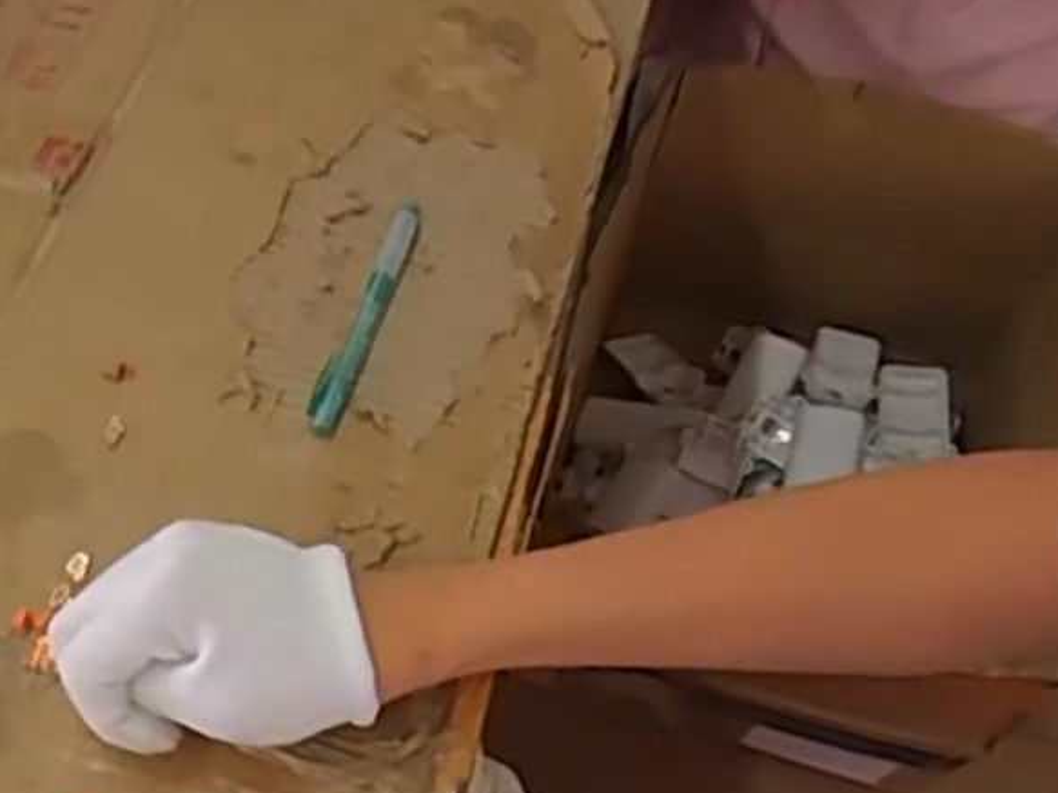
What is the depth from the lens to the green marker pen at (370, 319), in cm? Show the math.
Opposite edges: (418, 205), (314, 434)
True size across the view: about 10.9 cm
Size in the image = sqrt((418 - 314)^2 + (434 - 205)^2) = 252 px
Focal length: about 1310 px
Depth = focal length * true size / size in the image = 1310 * 10.9 / 252 = 56.7 cm
